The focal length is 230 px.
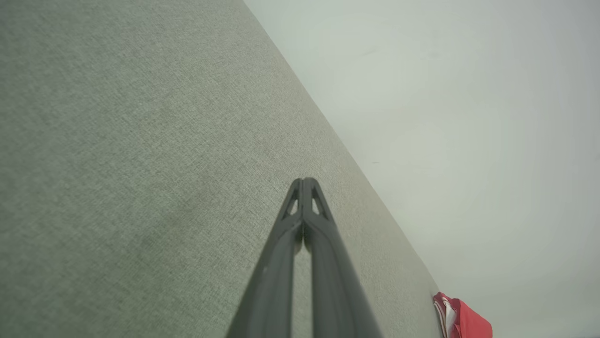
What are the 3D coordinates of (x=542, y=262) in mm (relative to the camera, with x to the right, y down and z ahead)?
(827, 288, 725)

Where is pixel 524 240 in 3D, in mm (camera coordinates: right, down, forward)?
(729, 202, 701)

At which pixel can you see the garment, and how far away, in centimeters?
[464, 321], 48.1 centimeters

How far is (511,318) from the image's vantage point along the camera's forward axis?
879 mm

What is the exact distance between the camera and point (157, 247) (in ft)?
0.461

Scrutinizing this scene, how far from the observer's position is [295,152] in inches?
12.22

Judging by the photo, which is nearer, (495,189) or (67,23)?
(67,23)

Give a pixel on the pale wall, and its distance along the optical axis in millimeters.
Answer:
(469, 117), 559 millimeters

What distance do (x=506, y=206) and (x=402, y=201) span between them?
303 mm

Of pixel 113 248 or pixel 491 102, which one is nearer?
pixel 113 248

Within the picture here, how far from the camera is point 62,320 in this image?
0.100 meters

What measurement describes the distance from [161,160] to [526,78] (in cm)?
72.9

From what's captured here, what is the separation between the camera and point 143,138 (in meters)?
0.157

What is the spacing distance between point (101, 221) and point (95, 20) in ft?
0.521

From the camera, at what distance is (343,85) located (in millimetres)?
578

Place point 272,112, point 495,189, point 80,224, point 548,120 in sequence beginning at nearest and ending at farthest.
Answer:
point 80,224 < point 272,112 < point 548,120 < point 495,189

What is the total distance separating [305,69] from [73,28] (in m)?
0.492

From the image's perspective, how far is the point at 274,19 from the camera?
52.7 centimetres

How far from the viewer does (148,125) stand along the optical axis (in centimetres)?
16.4
